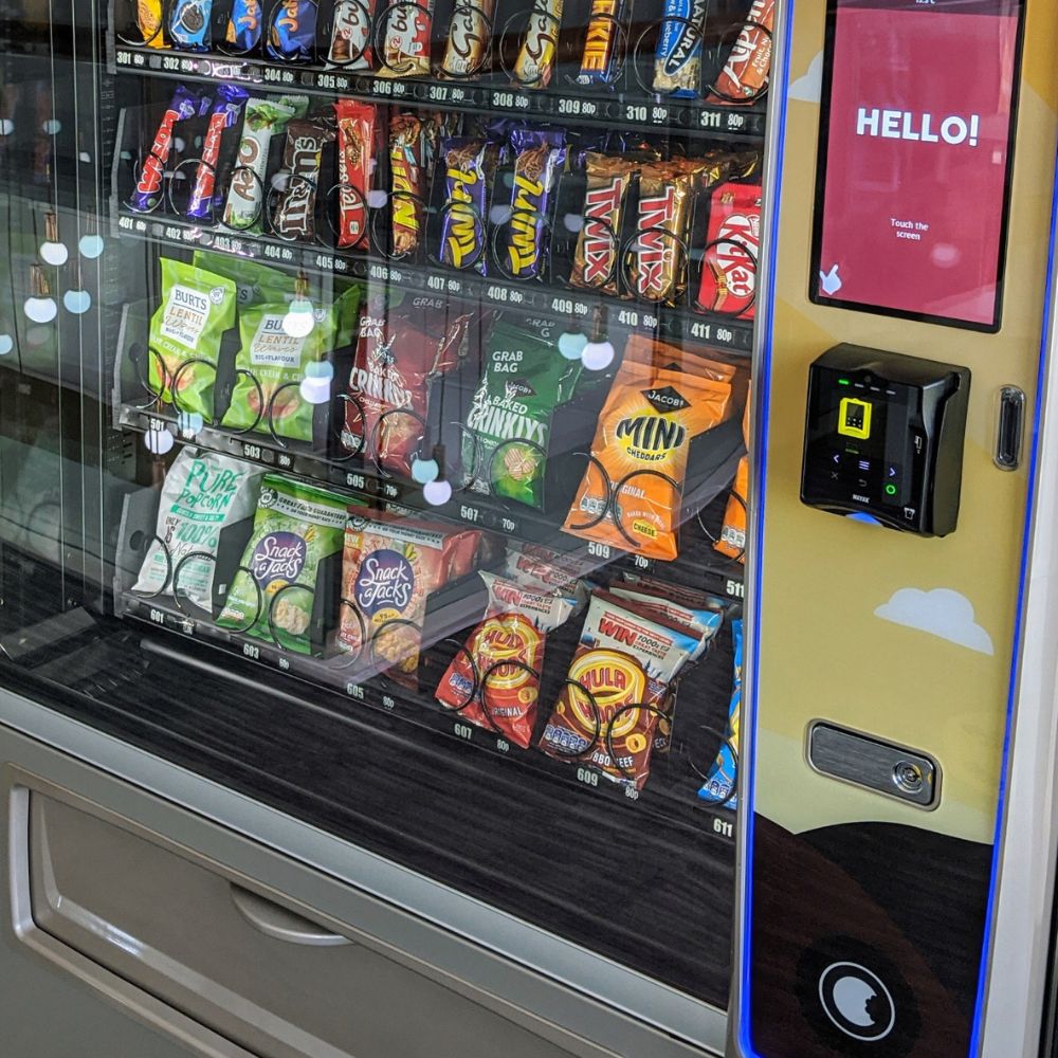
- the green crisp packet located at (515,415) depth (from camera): 2.00m
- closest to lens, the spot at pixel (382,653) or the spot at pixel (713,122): the spot at pixel (713,122)
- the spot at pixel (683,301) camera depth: 1.82m
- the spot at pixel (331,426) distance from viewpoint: 2.18m
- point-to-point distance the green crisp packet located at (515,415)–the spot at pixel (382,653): 0.32m
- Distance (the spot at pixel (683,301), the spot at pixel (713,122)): 0.18m
